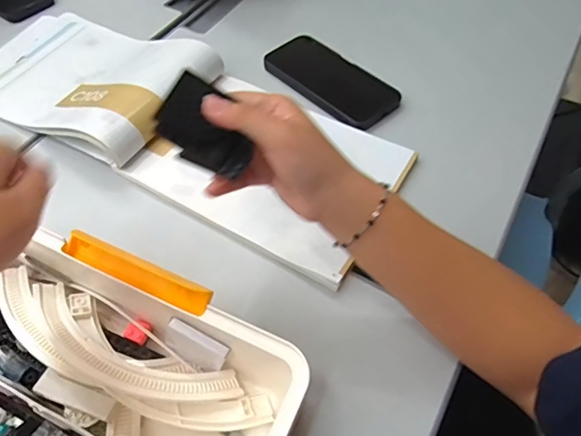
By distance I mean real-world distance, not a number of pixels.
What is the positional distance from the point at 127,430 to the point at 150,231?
0.657ft

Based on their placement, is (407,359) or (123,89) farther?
(123,89)

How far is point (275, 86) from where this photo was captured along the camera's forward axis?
1.947ft

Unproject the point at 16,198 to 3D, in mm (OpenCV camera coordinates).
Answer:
(-141, -10, 228)

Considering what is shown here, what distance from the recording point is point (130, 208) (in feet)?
1.558

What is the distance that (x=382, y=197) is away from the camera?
0.321 metres

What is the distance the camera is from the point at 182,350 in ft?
1.170

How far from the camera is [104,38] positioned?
2.029 feet

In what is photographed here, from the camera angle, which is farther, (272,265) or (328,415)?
(272,265)

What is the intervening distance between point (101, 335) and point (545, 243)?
0.799m

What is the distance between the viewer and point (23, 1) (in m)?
0.679

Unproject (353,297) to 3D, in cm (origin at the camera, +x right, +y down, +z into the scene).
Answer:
(5.5, 7.0, 41.2)

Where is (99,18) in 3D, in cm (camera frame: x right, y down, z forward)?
(-27.9, -29.1, 66.0)

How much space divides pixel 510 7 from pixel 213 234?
2.150ft

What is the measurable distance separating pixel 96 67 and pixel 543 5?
0.670 meters

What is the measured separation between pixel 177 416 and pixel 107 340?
83 mm

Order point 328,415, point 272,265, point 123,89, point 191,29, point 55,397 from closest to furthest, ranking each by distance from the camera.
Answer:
point 55,397
point 328,415
point 272,265
point 123,89
point 191,29

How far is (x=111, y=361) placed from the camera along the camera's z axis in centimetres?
32.8

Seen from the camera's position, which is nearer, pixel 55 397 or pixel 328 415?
pixel 55 397

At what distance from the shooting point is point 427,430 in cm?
35.4

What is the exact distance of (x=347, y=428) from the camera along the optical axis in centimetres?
36.2

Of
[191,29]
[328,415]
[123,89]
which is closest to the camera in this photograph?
[328,415]

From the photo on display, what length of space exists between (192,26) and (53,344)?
497mm
